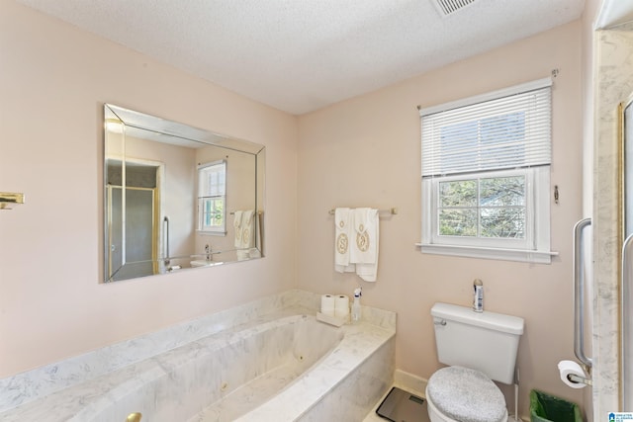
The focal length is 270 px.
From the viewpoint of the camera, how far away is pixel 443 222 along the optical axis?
1886 mm

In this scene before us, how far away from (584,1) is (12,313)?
303 centimetres

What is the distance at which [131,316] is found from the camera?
162 centimetres

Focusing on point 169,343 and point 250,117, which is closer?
point 169,343

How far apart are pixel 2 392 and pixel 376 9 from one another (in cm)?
246

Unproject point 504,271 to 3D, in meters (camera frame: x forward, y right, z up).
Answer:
(1.64, 1.12, -0.36)

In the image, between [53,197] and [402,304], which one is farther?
[402,304]

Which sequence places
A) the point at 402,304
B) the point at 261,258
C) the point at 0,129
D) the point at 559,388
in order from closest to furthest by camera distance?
the point at 0,129
the point at 559,388
the point at 402,304
the point at 261,258

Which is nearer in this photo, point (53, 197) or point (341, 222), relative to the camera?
point (53, 197)

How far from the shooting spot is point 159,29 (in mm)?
1464

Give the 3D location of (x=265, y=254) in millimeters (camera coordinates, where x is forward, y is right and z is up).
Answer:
(2430, -450, -385)

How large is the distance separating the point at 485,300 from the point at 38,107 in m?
2.63

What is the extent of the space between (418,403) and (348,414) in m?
0.60

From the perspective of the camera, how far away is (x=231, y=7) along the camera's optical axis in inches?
52.1

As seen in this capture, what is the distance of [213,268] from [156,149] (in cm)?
91

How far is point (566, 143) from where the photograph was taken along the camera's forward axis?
4.83 feet

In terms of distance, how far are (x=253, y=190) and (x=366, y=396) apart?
5.65ft

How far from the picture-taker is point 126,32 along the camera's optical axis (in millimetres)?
1478

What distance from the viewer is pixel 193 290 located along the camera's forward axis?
193 centimetres

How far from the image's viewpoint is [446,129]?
1.85m

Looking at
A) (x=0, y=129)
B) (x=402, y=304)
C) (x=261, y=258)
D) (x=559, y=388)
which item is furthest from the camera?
(x=261, y=258)

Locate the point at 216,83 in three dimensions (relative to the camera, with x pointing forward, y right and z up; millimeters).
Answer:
(2049, -748, 951)

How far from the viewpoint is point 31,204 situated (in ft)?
4.28
